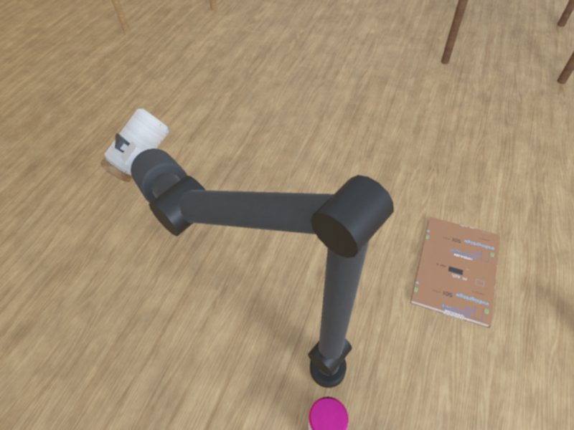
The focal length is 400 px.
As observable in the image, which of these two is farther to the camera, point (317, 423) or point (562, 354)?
point (562, 354)

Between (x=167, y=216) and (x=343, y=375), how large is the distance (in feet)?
1.632

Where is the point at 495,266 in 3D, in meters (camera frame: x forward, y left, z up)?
(0.929, -0.483, -0.119)

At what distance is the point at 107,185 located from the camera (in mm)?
1154

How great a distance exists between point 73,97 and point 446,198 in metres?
1.278

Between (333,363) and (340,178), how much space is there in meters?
0.569

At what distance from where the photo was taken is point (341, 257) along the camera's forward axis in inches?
16.43

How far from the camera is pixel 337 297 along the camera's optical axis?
1.619ft

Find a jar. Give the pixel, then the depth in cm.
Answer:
[138, 133], 70.2 cm

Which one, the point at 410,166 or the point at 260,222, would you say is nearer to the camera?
the point at 260,222

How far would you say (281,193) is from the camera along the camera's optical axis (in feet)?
1.403

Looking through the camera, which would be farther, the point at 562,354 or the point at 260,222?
the point at 562,354

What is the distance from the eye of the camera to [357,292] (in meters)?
0.920

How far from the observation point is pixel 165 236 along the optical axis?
103.7 cm

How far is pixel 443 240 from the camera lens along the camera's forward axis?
3.206ft

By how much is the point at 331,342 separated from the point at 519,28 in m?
1.545

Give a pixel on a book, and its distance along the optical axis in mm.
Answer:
(457, 271), 925 mm

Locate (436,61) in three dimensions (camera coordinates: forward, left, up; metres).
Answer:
(1.442, -0.538, 0.551)

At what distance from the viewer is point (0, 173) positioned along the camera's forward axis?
1.203 m
